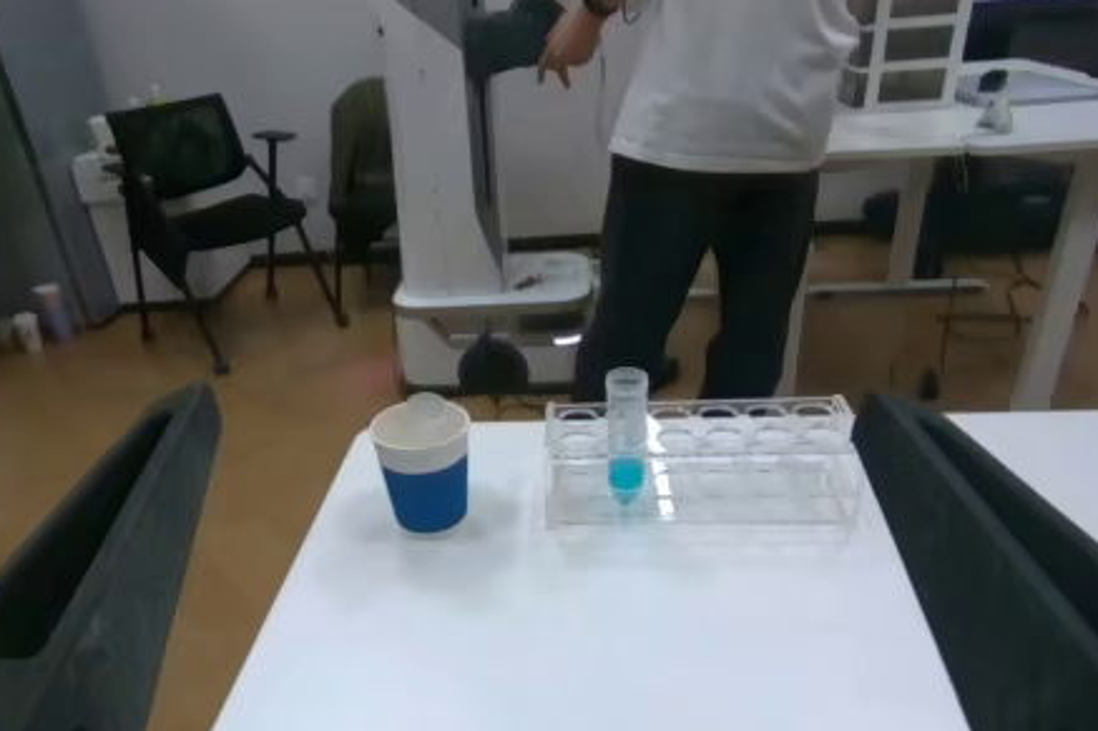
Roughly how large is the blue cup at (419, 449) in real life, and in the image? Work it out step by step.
True span ≈ 11.1 cm
Opposite edges: (419, 395), (419, 533)
Span in the image = 533 - 395 = 138 px
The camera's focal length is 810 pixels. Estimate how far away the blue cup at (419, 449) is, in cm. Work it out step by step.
Depth = focal length × true span / span in the image = 810 × 11.1 / 138 = 65.2 cm
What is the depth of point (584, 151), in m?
3.404
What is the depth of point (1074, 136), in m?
1.574
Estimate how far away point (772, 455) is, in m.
0.681
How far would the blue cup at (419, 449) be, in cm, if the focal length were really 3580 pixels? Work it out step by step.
Depth = focal length × true span / span in the image = 3580 × 11.1 / 138 = 288.0 cm
